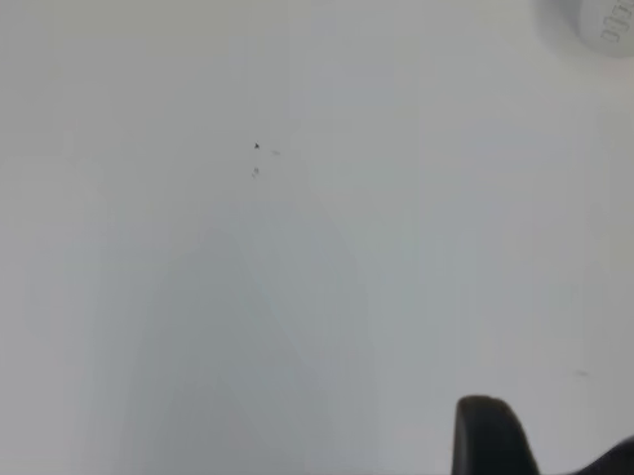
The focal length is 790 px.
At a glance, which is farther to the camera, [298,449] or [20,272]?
[20,272]

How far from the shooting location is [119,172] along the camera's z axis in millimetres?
558

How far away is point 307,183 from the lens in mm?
551

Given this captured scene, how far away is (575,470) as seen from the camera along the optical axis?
452mm

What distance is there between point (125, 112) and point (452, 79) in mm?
241

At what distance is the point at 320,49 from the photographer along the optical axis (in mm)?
607

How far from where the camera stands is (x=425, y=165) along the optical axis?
555 mm

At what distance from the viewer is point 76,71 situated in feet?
1.98

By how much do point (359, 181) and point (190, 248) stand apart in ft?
0.41

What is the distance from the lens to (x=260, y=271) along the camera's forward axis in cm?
51.8

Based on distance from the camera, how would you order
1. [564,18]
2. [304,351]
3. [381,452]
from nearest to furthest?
[381,452]
[304,351]
[564,18]

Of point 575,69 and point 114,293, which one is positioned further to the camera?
point 575,69

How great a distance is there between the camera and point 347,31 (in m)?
0.61

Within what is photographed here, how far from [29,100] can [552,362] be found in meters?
0.41

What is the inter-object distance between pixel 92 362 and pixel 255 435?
0.11 meters

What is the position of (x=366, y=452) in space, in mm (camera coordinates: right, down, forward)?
(29, 126, 459)

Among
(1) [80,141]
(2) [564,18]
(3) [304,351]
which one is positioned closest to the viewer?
(3) [304,351]

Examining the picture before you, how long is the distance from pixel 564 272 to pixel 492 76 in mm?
165

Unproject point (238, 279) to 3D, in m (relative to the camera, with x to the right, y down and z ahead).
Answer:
(-0.052, 0.028, 0.516)

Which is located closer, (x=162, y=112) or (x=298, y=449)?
(x=298, y=449)

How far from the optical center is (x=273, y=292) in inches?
20.10

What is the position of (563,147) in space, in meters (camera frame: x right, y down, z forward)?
(0.173, -0.063, 0.559)

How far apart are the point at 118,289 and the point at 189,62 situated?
0.628 feet
